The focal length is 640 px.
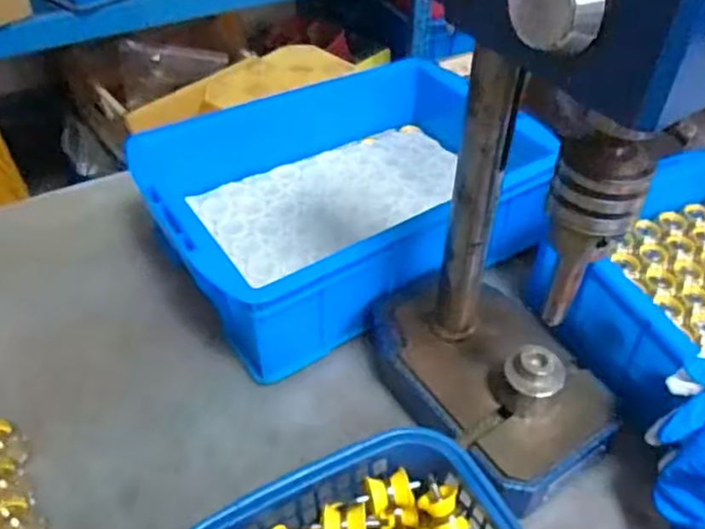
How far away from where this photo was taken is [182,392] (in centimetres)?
53.2

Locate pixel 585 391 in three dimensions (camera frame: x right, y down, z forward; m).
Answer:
(0.174, 0.095, 0.463)

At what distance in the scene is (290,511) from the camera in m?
0.368

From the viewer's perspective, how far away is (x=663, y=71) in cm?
24.5

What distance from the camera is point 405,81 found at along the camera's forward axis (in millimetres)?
728

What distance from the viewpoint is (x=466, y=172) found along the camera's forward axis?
405mm

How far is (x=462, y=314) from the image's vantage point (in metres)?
0.492

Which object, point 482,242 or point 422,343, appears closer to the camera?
point 482,242

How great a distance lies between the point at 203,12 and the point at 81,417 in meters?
0.958

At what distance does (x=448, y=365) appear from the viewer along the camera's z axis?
49.6 cm

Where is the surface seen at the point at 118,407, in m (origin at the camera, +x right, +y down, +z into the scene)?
(-0.184, 0.115, 0.524)

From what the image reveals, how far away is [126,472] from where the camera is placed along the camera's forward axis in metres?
0.481

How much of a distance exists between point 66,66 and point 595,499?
1.314 m

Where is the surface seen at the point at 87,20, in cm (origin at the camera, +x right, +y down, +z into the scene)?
(-44.1, -41.0, 113.6)

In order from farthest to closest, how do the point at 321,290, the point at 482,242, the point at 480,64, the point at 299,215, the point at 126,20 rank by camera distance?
the point at 126,20
the point at 299,215
the point at 321,290
the point at 482,242
the point at 480,64

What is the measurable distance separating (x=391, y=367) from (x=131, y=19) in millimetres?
959

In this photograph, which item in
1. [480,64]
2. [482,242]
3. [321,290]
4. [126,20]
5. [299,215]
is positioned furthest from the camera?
[126,20]

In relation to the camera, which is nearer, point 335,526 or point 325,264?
point 335,526

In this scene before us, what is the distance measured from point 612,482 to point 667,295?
0.163 m

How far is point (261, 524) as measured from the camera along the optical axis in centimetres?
35.9

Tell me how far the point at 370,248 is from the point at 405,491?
7.63 inches

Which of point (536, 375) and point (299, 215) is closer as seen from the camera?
point (536, 375)

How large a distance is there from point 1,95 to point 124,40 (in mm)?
322
